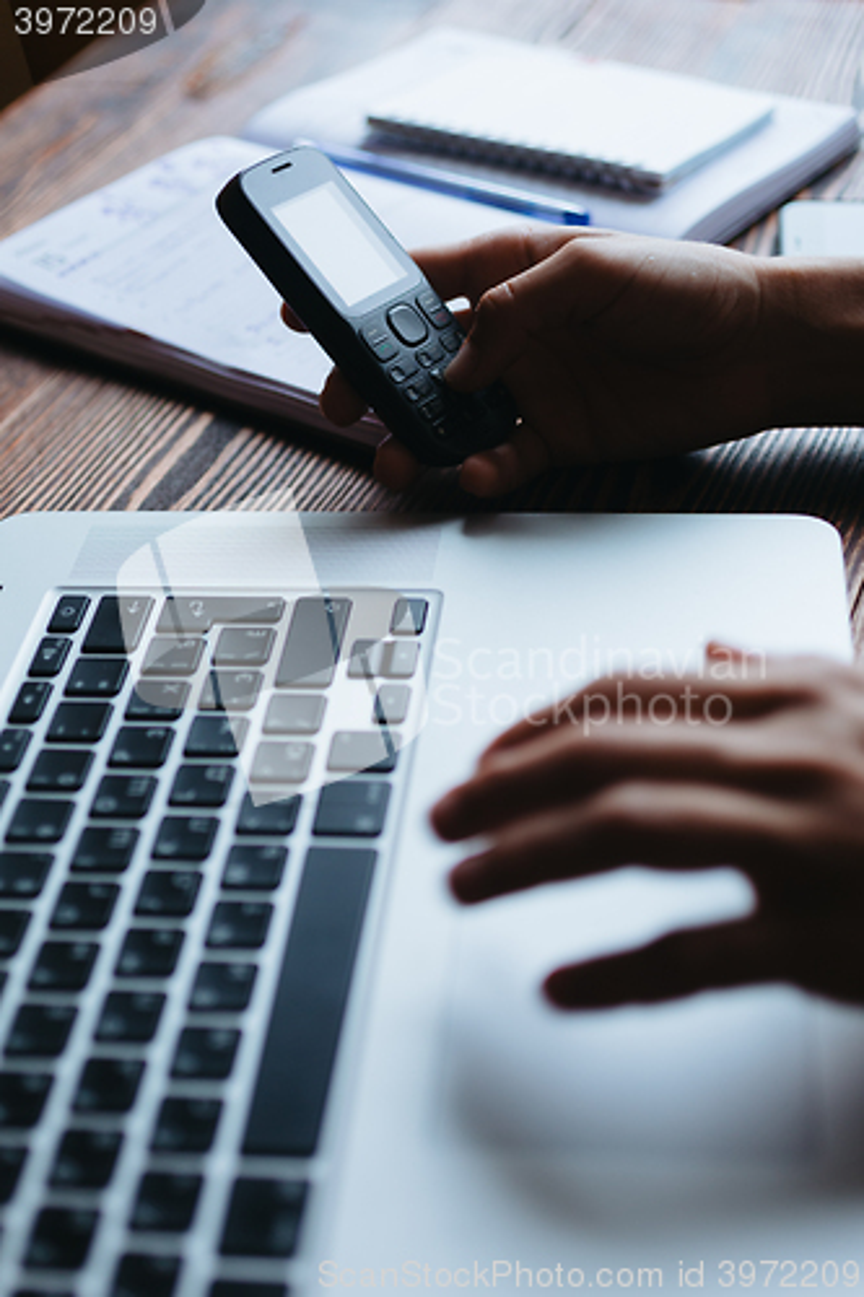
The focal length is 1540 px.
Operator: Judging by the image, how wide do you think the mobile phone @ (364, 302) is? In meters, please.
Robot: 0.040
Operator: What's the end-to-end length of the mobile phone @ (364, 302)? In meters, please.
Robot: 0.117
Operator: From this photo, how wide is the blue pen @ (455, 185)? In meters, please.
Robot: 0.009
